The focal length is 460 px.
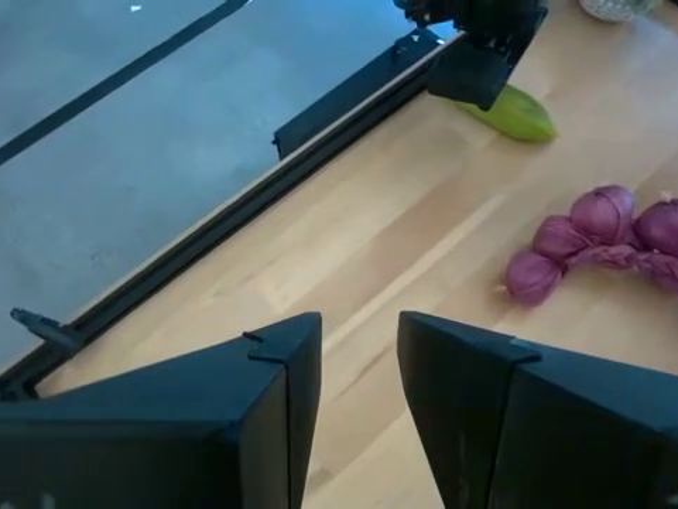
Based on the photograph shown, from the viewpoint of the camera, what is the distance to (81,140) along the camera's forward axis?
157.7 cm

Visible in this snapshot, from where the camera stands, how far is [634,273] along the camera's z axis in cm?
44.9

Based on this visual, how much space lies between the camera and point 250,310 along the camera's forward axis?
43.8cm

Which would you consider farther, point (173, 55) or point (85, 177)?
point (173, 55)

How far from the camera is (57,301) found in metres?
1.337

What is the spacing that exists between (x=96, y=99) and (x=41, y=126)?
217mm

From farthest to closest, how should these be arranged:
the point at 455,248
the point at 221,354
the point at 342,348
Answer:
1. the point at 455,248
2. the point at 342,348
3. the point at 221,354

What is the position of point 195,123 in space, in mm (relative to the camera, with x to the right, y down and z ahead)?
(-509, -462, 1601)

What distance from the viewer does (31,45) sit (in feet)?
5.807

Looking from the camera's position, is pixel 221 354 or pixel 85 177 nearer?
pixel 221 354

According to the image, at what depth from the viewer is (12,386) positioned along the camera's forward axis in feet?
1.285

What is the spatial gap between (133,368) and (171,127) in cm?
136.2

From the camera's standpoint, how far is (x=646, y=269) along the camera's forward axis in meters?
0.409

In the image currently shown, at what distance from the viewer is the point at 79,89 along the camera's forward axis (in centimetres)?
167.2

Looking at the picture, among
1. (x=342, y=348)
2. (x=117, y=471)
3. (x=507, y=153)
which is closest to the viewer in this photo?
(x=117, y=471)

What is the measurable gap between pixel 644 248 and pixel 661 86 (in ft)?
0.834

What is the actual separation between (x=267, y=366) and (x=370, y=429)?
361 millimetres

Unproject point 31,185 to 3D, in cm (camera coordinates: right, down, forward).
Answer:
(-104.8, -23.4, 150.3)

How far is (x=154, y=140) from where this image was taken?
1574 millimetres

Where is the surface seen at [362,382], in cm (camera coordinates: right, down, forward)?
(2.0, 11.5, 41.0)

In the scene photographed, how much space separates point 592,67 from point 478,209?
0.815 feet

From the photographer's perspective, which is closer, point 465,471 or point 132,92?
point 465,471

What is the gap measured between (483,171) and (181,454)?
504mm
